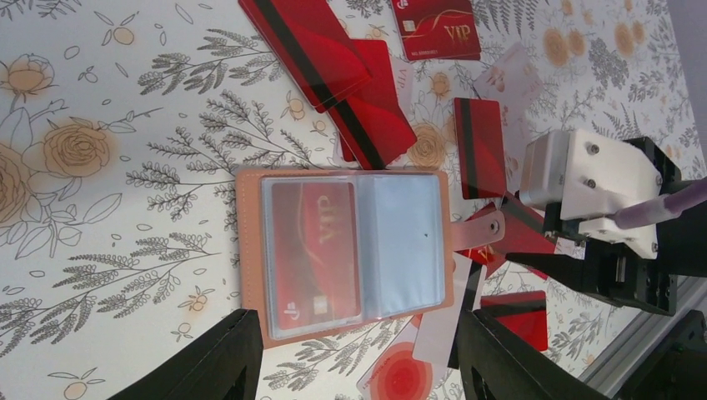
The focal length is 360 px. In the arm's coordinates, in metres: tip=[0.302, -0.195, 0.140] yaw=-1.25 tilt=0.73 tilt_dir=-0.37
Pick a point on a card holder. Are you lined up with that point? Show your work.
Card holder: pixel (344, 231)
Spot straight below the gripper: (253, 280)
Error right in the picture ≈ 0.056 m
Error up in the picture ≈ 0.028 m
Picture right, in the arm's axes = (cos(yaw), sin(yaw)) = (cos(-1.25), sin(-1.25)) = (0.315, -0.949)
Picture up, in the arm's axes = (-sin(yaw), cos(yaw)) = (0.949, 0.315)
Move = error right × picture right + error up × picture up = 0.056 × (0.315, -0.949) + 0.028 × (0.949, 0.315) = (0.044, -0.044) m
Goal = tip + move = (0.302, -0.195) + (0.044, -0.044) = (0.346, -0.239) m
Length of the move = √(0.044² + (-0.044)²) = 0.062 m
Lined up (within 0.02 m)? 0.062 ≥ 0.02, so no
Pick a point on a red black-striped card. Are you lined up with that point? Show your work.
Red black-striped card: pixel (477, 112)
Spot straight below the gripper: (253, 280)
Error right in the picture ≈ 0.189 m
Error up in the picture ≈ 0.129 m
Picture right, in the arm's axes = (cos(yaw), sin(yaw)) = (cos(-1.25), sin(-1.25)) = (0.315, -0.949)
Picture up, in the arm's axes = (-sin(yaw), cos(yaw)) = (0.949, 0.315)
Move = error right × picture right + error up × picture up = 0.189 × (0.315, -0.949) + 0.129 × (0.949, 0.315) = (0.182, -0.139) m
Goal = tip + move = (0.302, -0.195) + (0.182, -0.139) = (0.484, -0.334) m
Length of the move = √(0.182² + (-0.139)²) = 0.229 m
Lined up (within 0.02 m)? 0.229 ≥ 0.02, so no
